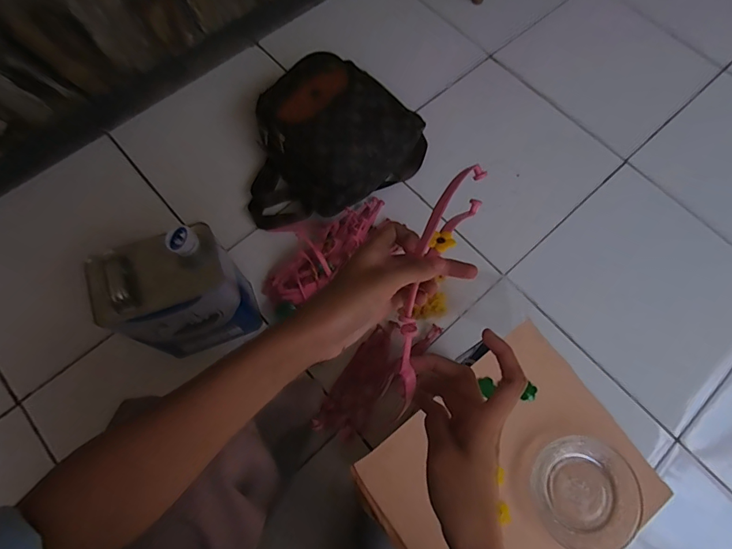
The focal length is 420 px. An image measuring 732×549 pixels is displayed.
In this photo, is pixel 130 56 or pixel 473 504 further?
pixel 130 56

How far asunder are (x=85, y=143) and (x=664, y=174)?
3.874ft

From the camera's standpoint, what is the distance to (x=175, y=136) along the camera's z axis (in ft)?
3.164

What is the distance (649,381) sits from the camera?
30.81 inches

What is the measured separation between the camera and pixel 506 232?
84.4 cm

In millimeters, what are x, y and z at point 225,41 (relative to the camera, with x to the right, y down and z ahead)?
(-305, -508, 918)

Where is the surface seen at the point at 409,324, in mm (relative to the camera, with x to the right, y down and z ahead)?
(32, 37, 310)

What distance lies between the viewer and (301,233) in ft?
2.558

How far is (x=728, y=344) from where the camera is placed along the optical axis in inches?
29.06

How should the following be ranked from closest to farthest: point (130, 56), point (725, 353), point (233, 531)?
point (233, 531) → point (725, 353) → point (130, 56)

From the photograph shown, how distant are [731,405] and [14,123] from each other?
4.446 ft

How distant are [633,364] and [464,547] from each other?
0.711m

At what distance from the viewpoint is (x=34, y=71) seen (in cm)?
72.8

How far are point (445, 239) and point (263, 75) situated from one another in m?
0.827

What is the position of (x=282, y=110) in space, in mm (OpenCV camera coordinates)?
(-147, -290, 746)

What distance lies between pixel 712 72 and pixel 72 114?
1374 millimetres

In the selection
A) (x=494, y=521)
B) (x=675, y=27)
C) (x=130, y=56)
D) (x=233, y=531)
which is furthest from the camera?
(x=675, y=27)

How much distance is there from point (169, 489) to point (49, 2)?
2.616 ft

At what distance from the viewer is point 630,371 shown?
804 millimetres

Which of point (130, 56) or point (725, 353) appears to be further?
point (130, 56)

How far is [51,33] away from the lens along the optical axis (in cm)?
70.9

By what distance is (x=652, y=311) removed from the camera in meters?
0.799

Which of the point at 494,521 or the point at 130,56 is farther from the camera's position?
the point at 130,56
